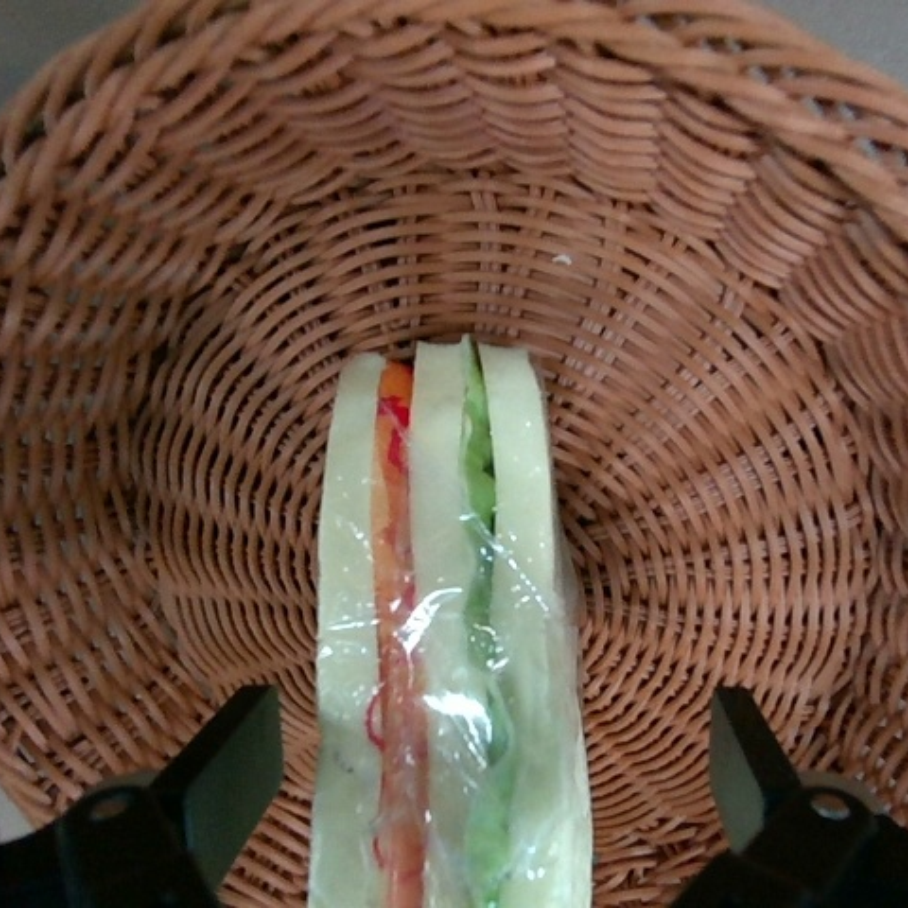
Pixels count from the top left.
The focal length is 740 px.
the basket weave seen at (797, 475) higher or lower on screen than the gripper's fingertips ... Higher.
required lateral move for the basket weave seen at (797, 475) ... Right.
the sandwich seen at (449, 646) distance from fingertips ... 3 centimeters.
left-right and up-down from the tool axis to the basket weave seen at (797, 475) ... Right 7 centimeters and up 4 centimeters.
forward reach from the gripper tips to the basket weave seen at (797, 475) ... 3 centimeters.
